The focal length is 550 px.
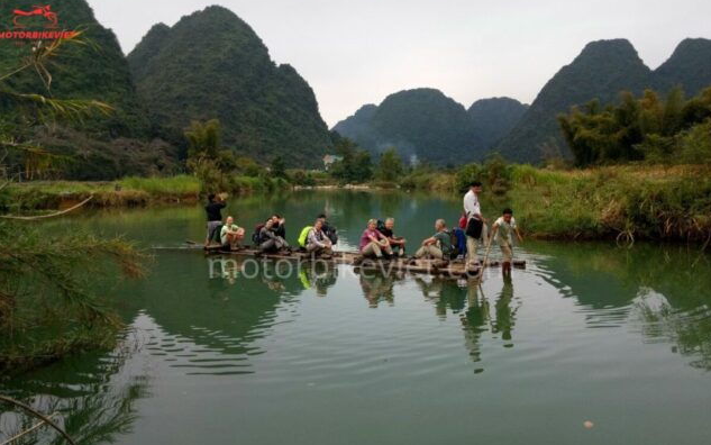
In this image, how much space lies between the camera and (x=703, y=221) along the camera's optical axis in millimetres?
14056

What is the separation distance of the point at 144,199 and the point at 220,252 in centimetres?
2174

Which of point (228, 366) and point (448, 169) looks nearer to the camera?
point (228, 366)

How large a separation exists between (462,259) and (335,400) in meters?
7.02

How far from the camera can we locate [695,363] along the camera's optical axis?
588 cm

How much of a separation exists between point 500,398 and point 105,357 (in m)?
4.32

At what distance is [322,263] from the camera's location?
12.5 metres

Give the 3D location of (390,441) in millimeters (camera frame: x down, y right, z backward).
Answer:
(1728, 276, -4351)

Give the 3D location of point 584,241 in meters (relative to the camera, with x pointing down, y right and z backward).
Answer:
(0.54, 6.66, -15.92)

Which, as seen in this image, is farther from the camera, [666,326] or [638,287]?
[638,287]

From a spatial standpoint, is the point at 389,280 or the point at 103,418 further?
the point at 389,280

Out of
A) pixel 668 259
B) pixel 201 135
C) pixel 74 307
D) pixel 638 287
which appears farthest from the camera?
pixel 201 135

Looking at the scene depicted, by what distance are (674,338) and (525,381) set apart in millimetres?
2584

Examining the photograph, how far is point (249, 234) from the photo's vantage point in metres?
20.0

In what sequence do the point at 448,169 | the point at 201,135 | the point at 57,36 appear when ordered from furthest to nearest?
the point at 448,169, the point at 201,135, the point at 57,36

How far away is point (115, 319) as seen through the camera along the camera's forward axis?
549 cm

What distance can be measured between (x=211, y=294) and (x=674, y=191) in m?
12.5

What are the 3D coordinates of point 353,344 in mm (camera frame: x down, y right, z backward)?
(1490, -27, -6730)

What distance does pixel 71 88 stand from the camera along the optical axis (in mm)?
61031

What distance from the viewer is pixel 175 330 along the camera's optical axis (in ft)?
24.2

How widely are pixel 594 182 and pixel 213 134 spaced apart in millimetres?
42148

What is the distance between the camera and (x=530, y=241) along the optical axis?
644 inches

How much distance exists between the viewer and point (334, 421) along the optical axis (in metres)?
4.67
